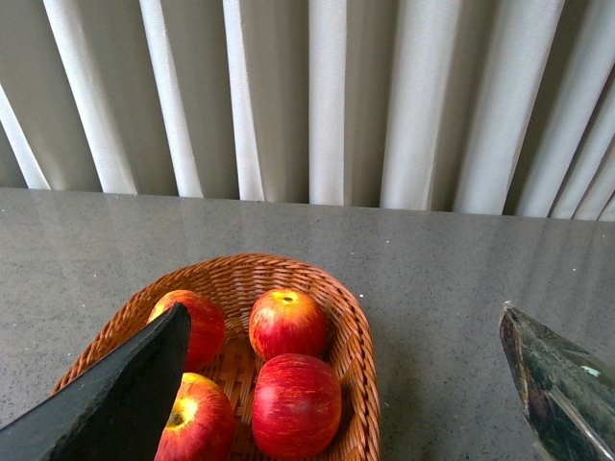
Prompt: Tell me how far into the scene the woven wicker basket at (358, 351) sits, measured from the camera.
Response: 318 mm

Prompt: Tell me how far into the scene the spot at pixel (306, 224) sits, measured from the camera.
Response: 649 mm

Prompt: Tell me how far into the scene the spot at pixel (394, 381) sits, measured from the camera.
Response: 375 mm

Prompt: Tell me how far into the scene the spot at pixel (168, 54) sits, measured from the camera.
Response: 571 mm

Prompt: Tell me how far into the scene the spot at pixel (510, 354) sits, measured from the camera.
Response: 93 mm

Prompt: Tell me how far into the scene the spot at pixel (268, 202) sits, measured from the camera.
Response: 720 mm

